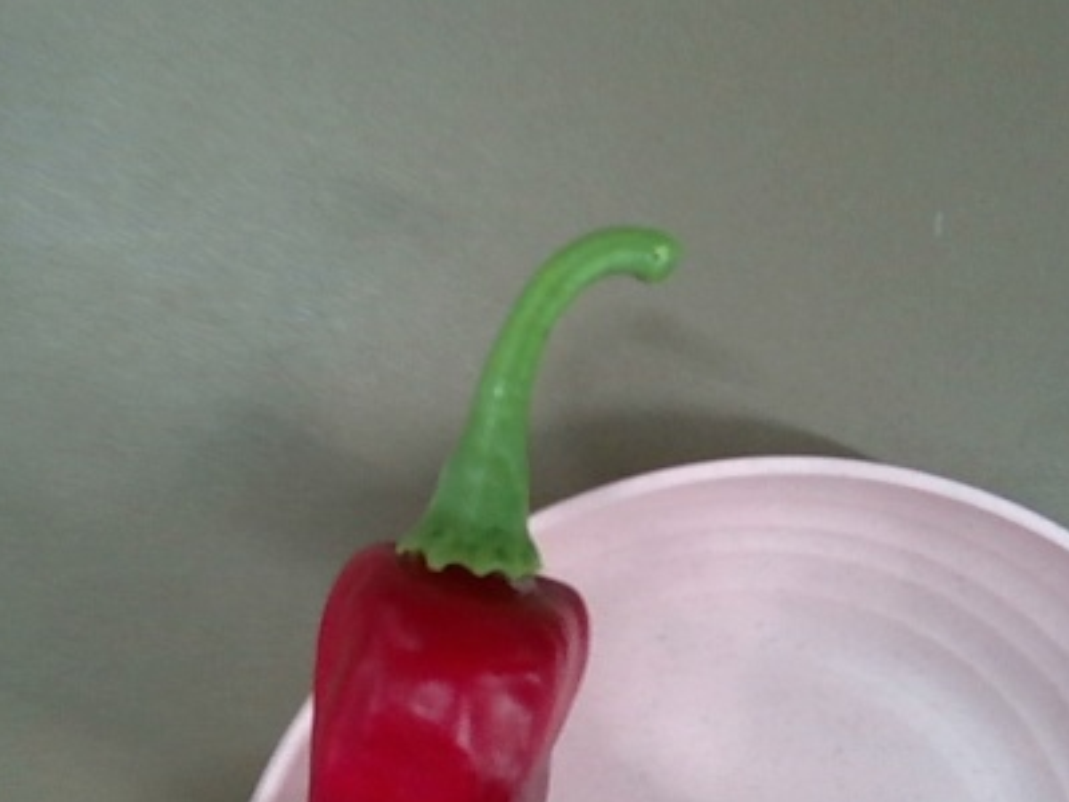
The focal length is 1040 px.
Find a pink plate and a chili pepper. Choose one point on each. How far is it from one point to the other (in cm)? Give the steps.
Pink plate: pixel (893, 739), depth ≈ 20.0 cm
Chili pepper: pixel (447, 650), depth ≈ 11.6 cm
Difference in the image plane ≈ 8.7 cm
Depth difference = 20.0 − 11.6 = 8.4 cm
Distance = √(difference in the image plane² + depth difference²) = √(8.7² + 8.4²) = 12.1 cm
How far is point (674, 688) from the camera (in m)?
0.20
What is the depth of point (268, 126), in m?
0.19
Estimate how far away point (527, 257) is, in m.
0.20
